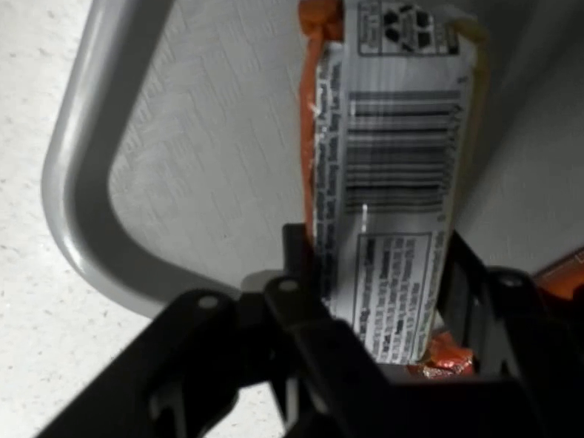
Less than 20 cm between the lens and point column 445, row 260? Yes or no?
yes

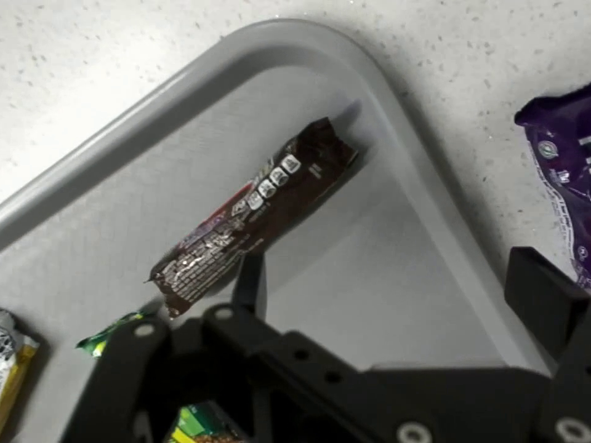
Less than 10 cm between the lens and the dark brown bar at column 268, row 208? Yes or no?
no

